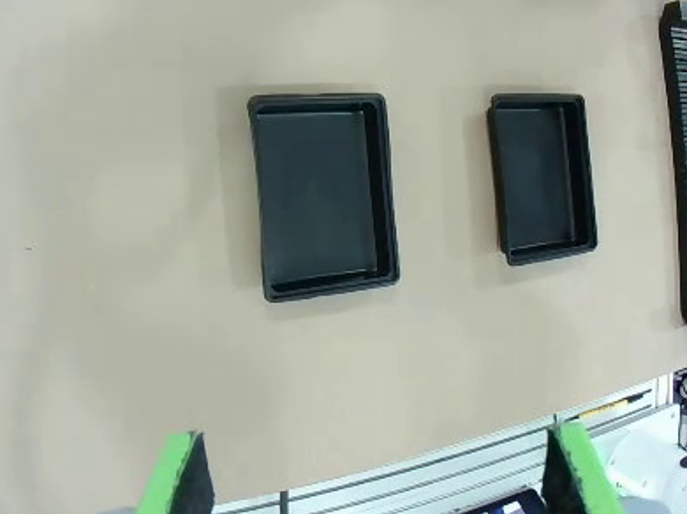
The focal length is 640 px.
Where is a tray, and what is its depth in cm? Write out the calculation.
Pixel: (328, 229)
Edges: (316, 95), (332, 293)
Apparent span = √((332 − 316)² + (293 − 95)²) = 199 px
True span ≈ 19.0 cm
Depth = focal length × true span ÷ apparent span = 640 × 19.0 ÷ 199 = 61.1 cm
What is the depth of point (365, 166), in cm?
63.8
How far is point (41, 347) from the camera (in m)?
0.52
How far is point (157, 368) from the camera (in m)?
0.56
